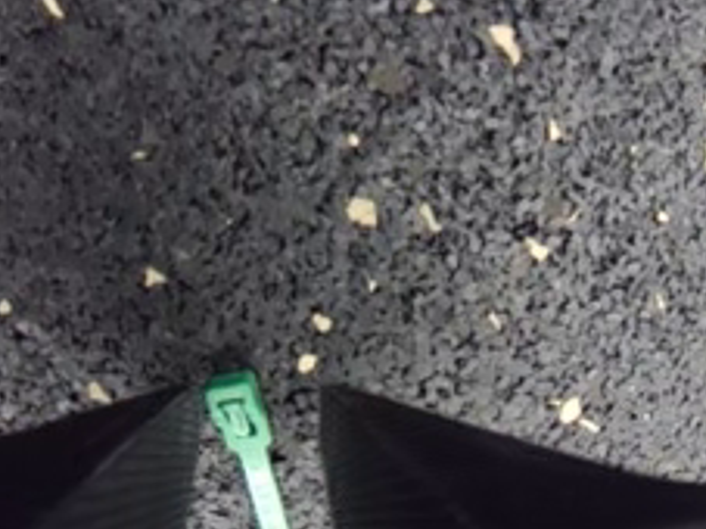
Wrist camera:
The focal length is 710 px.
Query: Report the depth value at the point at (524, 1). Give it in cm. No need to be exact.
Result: 12 cm
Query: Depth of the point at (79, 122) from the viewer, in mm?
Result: 107 mm
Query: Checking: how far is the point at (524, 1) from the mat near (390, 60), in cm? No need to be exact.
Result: 3 cm
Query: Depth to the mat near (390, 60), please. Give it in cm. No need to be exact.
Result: 11 cm
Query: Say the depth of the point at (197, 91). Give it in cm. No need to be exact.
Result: 11 cm
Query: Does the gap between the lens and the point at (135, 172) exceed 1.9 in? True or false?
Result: true
